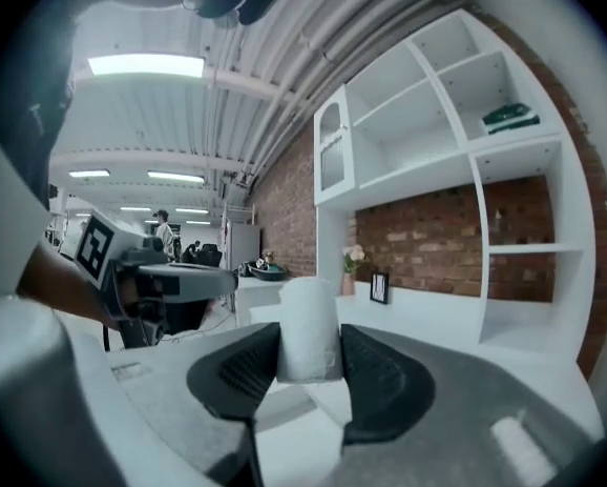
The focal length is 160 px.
What's the camera's distance to the cylinder at (309, 326), in m? Leave out the unit.
Answer:
0.09
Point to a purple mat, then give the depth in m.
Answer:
No purple mat in view.
What's the camera's distance to the spot at pixel (295, 161), in m? Leave out the unit.
Answer:
1.92
